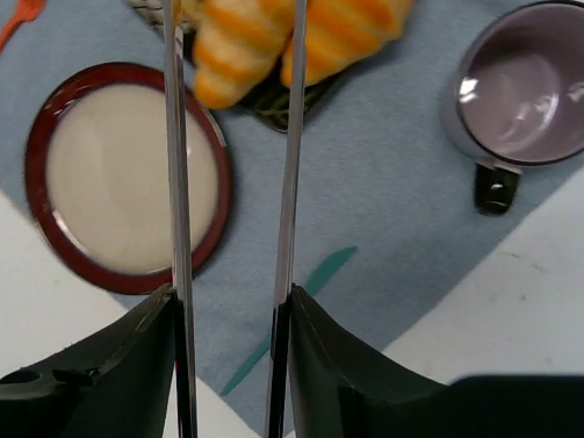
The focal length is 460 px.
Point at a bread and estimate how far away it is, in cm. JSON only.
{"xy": [361, 1], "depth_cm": 28.2}
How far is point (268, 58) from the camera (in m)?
0.315
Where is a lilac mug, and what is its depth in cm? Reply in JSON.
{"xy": [534, 94], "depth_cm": 32.5}
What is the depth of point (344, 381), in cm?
7.3
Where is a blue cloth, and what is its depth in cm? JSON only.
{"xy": [384, 192], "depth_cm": 36.3}
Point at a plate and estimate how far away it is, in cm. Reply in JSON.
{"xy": [95, 155], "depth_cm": 41.5}
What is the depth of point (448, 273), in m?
0.366
